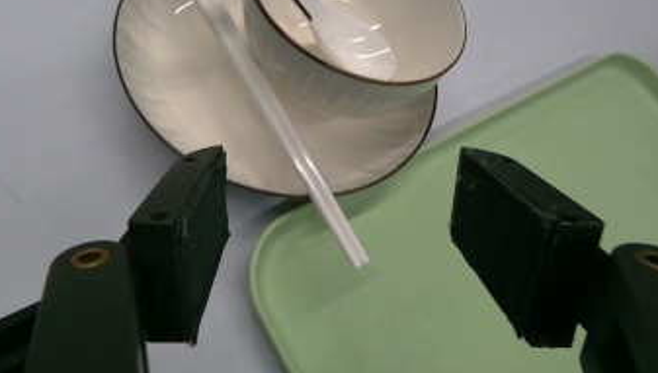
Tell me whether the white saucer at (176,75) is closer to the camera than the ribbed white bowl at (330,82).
No.
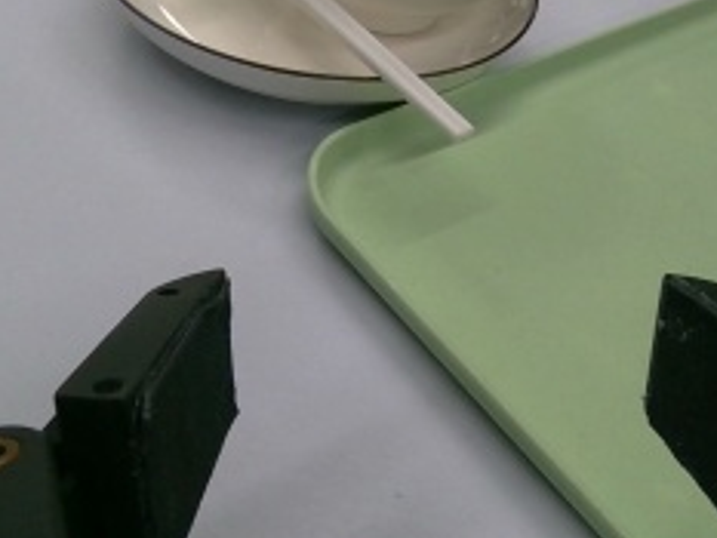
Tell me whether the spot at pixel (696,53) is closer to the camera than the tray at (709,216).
No.
